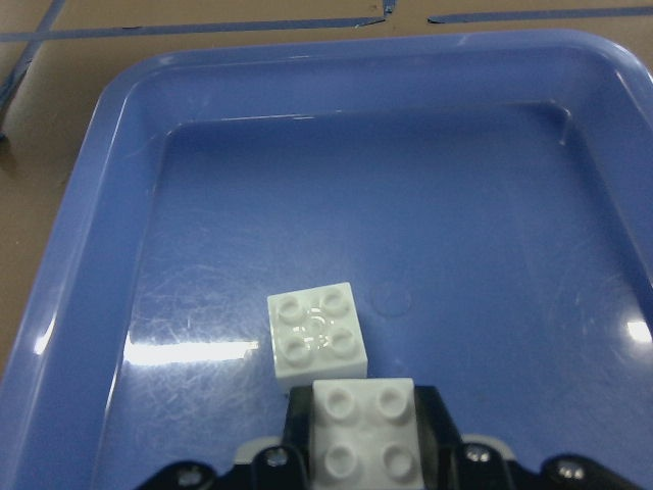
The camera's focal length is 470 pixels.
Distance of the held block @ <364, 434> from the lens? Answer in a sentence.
The estimated depth of the held block @ <364, 434> from the camera is 145 millimetres.
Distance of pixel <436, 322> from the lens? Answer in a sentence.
The estimated depth of pixel <436, 322> from the camera is 191 millimetres.
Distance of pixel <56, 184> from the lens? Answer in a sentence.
The estimated depth of pixel <56, 184> from the camera is 245 millimetres.
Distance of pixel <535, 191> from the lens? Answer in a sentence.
The estimated depth of pixel <535, 191> from the camera is 226 millimetres.
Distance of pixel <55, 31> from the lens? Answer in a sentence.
The estimated depth of pixel <55, 31> from the camera is 326 millimetres.
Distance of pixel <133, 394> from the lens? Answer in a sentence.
The estimated depth of pixel <133, 394> from the camera is 180 millimetres.
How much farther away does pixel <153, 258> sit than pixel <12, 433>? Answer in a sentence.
From the camera, pixel <153, 258> is more distant than pixel <12, 433> by 68 millimetres.
